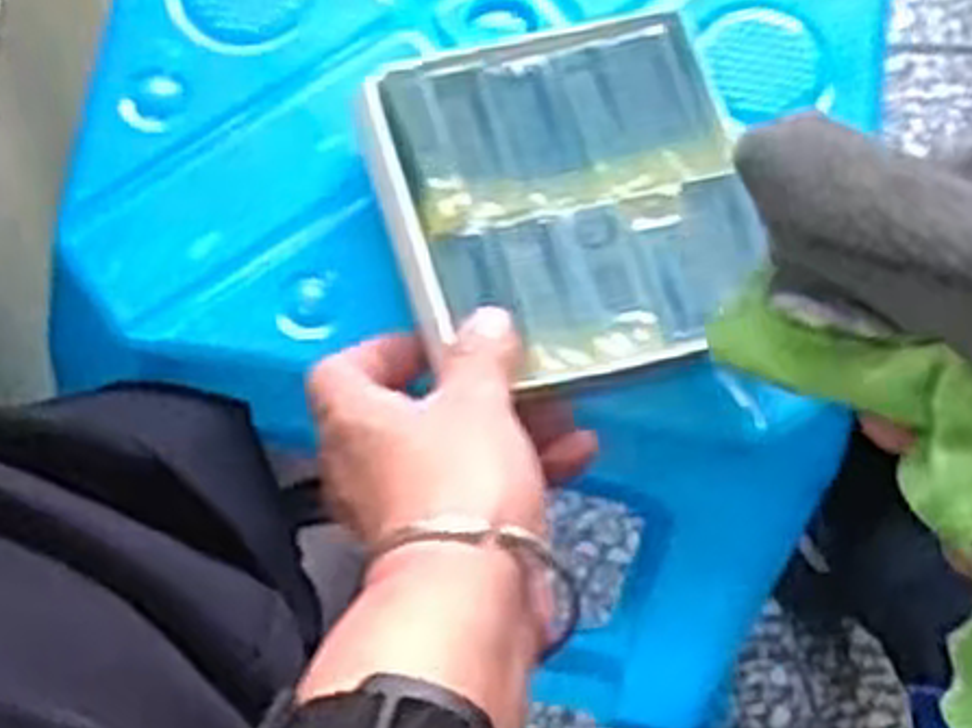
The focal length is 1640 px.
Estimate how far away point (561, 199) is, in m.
0.529
